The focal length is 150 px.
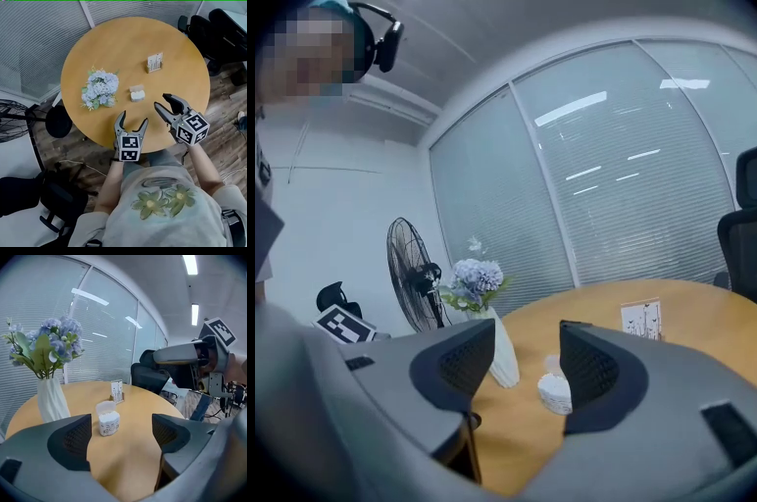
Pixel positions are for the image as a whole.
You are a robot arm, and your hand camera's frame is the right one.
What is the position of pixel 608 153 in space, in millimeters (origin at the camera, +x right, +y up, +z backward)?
(547, 544, -604)

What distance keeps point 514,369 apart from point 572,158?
980 millimetres

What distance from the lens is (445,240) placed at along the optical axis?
4.573ft

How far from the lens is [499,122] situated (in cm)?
91.9

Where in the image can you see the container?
(554, 394)

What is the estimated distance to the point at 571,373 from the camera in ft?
0.27

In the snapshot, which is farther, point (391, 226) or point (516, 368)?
point (391, 226)

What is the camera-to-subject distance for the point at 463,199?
3.938 ft

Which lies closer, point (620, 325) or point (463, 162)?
point (620, 325)

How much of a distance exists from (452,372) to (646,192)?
3.168 ft

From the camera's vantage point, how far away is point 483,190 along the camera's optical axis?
42.33 inches

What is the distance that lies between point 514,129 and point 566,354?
121.2 centimetres

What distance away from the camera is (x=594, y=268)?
752mm

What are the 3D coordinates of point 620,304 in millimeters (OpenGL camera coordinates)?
(449, -217, -463)

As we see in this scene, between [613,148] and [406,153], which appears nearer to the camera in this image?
[613,148]

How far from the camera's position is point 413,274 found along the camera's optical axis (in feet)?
2.92

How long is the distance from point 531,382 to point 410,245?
1028 millimetres

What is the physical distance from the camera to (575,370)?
78mm
